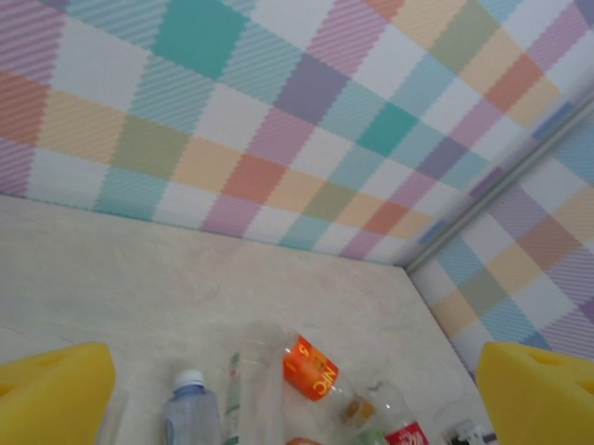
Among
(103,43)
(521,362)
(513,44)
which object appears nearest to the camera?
(521,362)

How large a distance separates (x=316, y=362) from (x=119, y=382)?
0.244 m

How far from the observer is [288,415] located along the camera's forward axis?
0.480m

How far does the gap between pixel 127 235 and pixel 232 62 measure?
29.3 centimetres

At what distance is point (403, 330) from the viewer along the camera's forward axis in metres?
0.772

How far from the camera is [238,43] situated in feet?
1.483

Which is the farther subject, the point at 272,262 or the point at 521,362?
the point at 272,262

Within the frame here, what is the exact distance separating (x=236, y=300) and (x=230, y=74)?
13.08 inches

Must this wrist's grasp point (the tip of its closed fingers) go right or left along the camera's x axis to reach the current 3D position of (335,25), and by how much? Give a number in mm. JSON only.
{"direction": "right", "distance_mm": 57}

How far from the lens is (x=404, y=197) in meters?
0.792

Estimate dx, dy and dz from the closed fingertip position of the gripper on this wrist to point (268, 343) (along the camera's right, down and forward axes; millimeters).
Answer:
(-35, 145, 455)

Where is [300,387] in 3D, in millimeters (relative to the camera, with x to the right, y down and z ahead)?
(12, 224, 495)

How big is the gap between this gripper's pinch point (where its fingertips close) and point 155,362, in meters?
0.400

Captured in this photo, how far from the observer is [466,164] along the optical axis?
777 mm

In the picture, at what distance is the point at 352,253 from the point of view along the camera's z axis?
88.0 centimetres

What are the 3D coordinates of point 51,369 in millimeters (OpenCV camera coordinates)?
(-49, 30, 73)

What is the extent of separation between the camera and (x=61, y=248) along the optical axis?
0.470m

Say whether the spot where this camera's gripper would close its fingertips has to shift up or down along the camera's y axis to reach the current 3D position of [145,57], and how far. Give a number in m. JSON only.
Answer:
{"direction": "up", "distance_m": 0.233}

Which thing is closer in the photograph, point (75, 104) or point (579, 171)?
point (75, 104)

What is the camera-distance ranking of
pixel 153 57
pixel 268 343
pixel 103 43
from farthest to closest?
pixel 268 343
pixel 153 57
pixel 103 43

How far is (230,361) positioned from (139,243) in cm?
22.9

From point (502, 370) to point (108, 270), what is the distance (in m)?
0.500

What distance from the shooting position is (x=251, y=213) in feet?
2.208

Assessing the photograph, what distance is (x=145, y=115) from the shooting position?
1.577ft

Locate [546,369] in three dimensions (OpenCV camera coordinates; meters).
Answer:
(0.051, 0.029, 0.073)

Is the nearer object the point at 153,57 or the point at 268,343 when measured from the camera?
the point at 153,57

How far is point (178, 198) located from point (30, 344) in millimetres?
290
